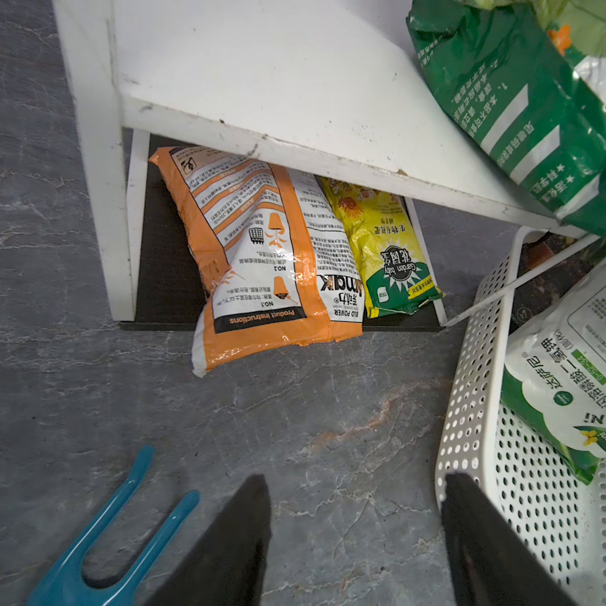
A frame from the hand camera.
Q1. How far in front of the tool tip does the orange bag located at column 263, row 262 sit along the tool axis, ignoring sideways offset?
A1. 14.3 cm

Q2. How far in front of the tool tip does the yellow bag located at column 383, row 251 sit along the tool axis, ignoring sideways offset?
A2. 25.1 cm

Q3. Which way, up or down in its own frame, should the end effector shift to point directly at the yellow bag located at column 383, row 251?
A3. down

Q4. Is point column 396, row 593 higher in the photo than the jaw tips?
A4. no

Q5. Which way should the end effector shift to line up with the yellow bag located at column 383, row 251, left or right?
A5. right

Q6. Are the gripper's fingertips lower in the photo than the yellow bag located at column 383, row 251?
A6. yes

